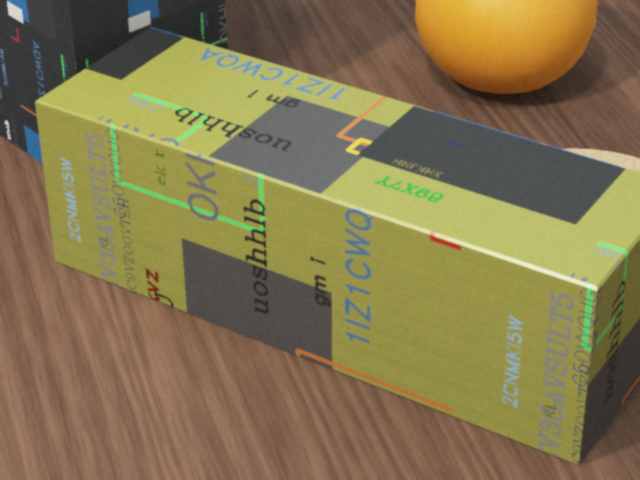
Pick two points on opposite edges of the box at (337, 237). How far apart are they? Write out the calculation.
True size ~ 9.3 cm
Endpoints: (293, 353), (392, 99)
Size in pixels = sqrt((392 - 293)**2 + (353 - 99)**2) = 273 px
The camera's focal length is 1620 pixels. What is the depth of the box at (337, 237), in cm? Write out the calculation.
Depth = focal length * true size / size in pixels = 1620 * 9.3 / 273 = 55.2 cm
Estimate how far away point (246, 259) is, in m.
0.540
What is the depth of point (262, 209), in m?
0.524
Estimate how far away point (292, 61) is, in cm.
72.3
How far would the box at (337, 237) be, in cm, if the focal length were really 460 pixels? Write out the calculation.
Depth = focal length * true size / size in pixels = 460 * 9.3 / 273 = 15.7 cm
